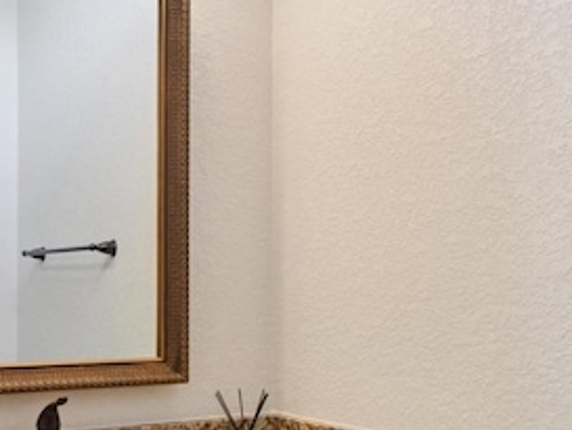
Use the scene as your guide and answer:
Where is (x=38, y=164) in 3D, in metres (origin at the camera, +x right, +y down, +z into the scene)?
(-0.46, -0.09, 1.49)

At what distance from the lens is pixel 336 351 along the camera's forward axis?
1.58 meters

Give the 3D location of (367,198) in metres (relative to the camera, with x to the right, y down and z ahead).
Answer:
(0.15, -0.03, 1.53)

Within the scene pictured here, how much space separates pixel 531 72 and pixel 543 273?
0.31m

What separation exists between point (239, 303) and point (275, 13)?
63 centimetres

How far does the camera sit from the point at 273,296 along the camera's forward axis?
1753 mm

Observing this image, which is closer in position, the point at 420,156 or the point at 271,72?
the point at 420,156

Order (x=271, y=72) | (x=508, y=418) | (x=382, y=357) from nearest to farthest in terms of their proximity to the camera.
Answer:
(x=508, y=418) → (x=382, y=357) → (x=271, y=72)

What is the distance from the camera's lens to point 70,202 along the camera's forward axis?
1.53m

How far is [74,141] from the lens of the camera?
5.09 feet

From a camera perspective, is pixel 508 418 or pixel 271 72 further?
pixel 271 72

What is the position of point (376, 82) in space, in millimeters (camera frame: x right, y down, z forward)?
(165, -240, 1535)

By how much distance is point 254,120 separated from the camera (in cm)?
178

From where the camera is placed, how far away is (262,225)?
1764 millimetres

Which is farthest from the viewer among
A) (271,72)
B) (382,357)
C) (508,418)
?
(271,72)

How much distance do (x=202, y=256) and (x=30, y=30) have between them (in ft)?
1.78

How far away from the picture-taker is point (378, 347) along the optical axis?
148 cm

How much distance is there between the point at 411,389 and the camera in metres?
1.41

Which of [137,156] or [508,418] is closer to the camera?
[508,418]

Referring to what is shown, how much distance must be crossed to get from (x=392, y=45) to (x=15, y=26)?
682mm

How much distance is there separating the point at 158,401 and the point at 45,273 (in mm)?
346

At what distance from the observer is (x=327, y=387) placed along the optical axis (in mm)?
1596

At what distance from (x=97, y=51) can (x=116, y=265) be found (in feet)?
1.36
